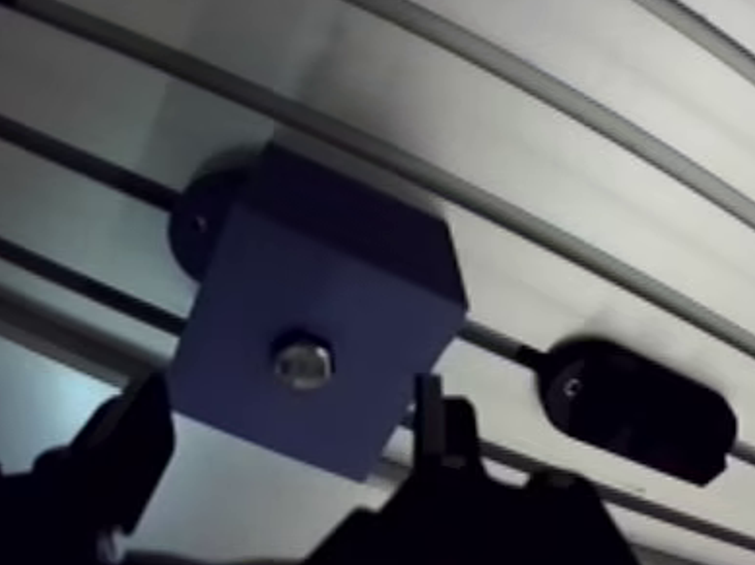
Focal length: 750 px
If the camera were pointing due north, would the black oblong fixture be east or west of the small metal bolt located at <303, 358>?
east
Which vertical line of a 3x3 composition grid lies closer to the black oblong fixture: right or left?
right
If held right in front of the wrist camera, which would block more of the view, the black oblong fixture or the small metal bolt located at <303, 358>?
the black oblong fixture
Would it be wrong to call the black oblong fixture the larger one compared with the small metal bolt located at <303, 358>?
no
